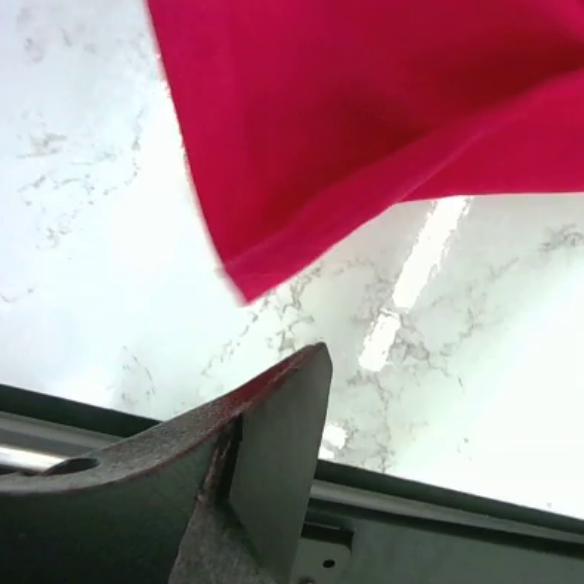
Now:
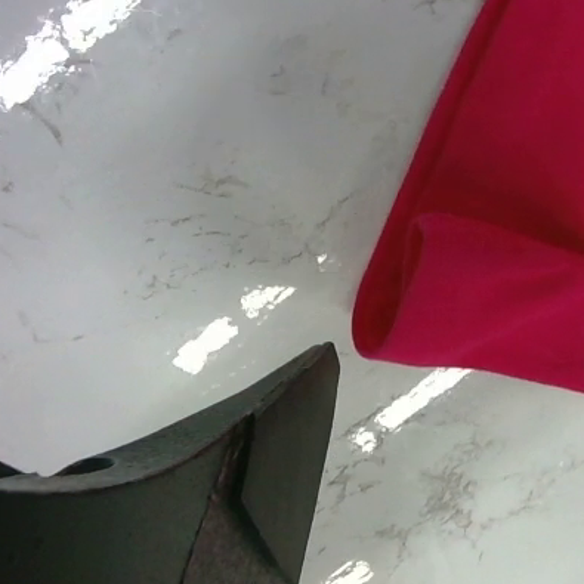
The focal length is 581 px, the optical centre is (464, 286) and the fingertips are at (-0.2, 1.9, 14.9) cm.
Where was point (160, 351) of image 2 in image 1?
[88, 282]
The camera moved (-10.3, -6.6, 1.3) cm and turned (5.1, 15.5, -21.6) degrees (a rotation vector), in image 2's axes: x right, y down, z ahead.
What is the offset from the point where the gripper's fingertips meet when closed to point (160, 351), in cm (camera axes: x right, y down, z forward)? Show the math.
Match in image 1: (88, 282)
Lens distortion: small
Corrected for the turn = (88, 282) rotated by (-5.1, -15.5, 21.6) degrees = (-153, 132)
Parallax in x = -153 - 160 = -313 px
Pixels from centre = -153 - 464 = -617 px
Depth = (focal length * move right - pixels from centre * move ahead) / parallax = (581 * (-10.3) - (-617) * 1.3) / (-313) = (-5984.3 - (-802.1)) / (-313) = -5182.2 / (-313) = 16.6 cm
Right of the camera = (x - centre x) * depth / focal length = (160 - 464) * 16.6 / 581 = -8.7 cm
Down from the camera = (y - centre y) * depth / focal length = (351 - 286) * 16.6 / 581 = 1.9 cm
Offset = (right, down, depth) - fingertips = (-8.7, 1.9, 16.6) - (-0.2, 1.9, 14.9) = (-8.5, 0.0, 1.7) cm
Would closing now pinch that exact spot? no
